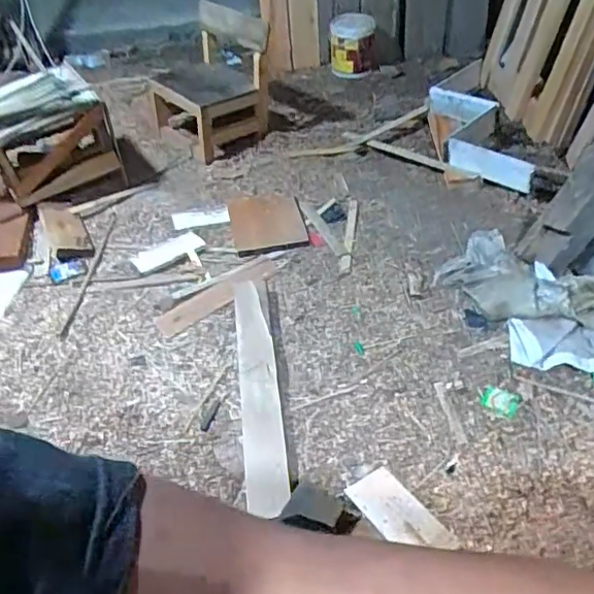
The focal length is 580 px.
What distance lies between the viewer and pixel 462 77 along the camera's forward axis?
244.1 cm

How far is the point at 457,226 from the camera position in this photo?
1.654m

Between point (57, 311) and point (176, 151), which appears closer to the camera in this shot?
point (57, 311)

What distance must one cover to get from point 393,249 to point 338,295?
0.240 metres

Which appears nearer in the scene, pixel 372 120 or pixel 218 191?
pixel 218 191

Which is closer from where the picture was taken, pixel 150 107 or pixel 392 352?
pixel 392 352

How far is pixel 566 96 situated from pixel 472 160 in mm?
421

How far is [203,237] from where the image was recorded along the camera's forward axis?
5.515 ft

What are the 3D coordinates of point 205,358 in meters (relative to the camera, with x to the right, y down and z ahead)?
(-0.209, 0.141, 1.327)

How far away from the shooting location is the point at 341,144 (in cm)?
207.9

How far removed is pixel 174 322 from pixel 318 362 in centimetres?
37.3

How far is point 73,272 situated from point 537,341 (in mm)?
1196

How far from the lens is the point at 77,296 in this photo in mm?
1511

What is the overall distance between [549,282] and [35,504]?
133.0 cm

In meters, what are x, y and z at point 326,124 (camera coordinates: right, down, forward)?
(0.116, -0.682, 2.286)

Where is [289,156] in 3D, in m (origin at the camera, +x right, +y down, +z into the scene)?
(-0.028, -0.513, 2.110)

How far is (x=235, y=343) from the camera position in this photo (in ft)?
4.423

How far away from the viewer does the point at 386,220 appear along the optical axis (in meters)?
1.685

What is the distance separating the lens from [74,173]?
1.813 meters

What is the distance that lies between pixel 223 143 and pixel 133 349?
103.3cm

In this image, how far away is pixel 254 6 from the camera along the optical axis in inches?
103.72

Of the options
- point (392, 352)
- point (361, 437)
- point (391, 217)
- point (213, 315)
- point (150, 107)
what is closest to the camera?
point (361, 437)

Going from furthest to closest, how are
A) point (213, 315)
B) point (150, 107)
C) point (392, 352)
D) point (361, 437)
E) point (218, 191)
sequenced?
1. point (150, 107)
2. point (218, 191)
3. point (213, 315)
4. point (392, 352)
5. point (361, 437)
